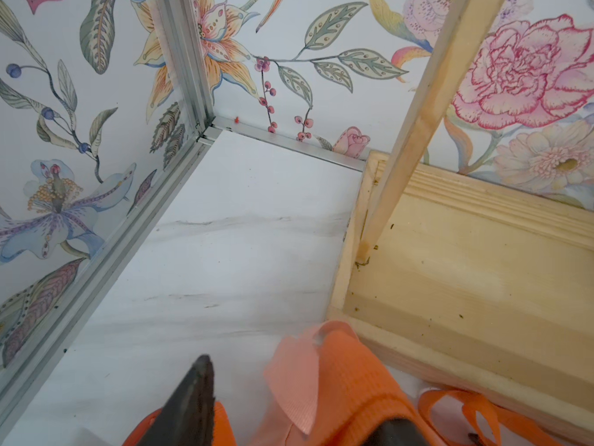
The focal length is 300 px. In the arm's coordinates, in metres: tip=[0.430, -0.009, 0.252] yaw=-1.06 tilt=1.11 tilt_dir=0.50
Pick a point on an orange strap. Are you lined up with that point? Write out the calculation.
Orange strap: at (350, 386)
Going straight down, the gripper lands at: (277, 420)
Error right in the picture: about 0.016 m
Error up in the picture: about -0.007 m, ignoring height (the point only appears above the landing spot because of the viewpoint)
Picture right, in the arm's axes = (cos(yaw), sin(yaw)) = (cos(-1.06), sin(-1.06)) = (0.489, -0.872)
Picture up, in the arm's axes = (-sin(yaw), cos(yaw)) = (0.872, 0.489)
Move = error right * picture right + error up * picture up = 0.016 * (0.489, -0.872) + (-0.007) * (0.872, 0.489) = (0.002, -0.017) m
New position = tip + move = (0.430, -0.009) + (0.002, -0.017) = (0.432, -0.026) m
Distance to move = sqrt(0.002^2 + (-0.017)^2) = 0.017 m
Lined up (within 0.02 m)? 0.017 < 0.02, so yes
